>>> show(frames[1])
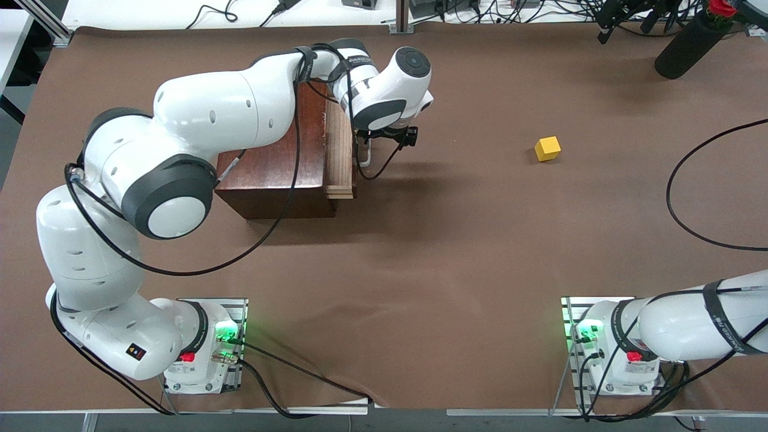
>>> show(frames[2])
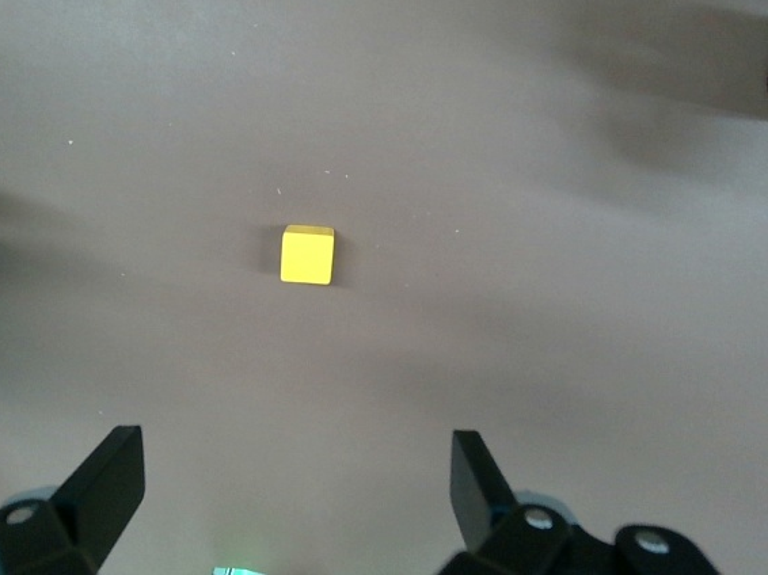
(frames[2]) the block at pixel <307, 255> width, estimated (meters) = 0.053
